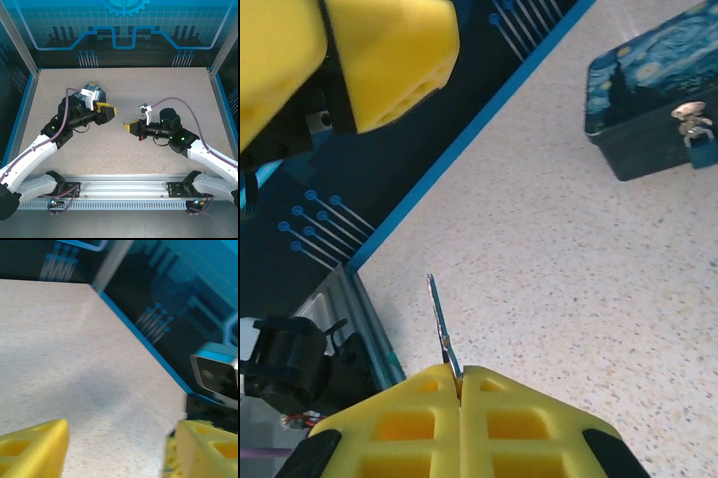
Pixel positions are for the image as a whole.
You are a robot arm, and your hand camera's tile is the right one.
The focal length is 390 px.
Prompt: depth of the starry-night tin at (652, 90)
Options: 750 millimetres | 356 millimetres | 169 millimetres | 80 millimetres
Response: 356 millimetres

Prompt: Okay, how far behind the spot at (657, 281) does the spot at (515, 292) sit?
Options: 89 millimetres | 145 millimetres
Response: 89 millimetres

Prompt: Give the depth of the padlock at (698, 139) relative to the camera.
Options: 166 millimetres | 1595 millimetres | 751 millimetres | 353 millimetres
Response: 353 millimetres

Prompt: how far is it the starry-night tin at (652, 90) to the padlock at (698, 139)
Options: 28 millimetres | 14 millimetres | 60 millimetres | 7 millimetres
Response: 60 millimetres

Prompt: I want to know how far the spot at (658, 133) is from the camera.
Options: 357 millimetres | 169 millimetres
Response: 357 millimetres

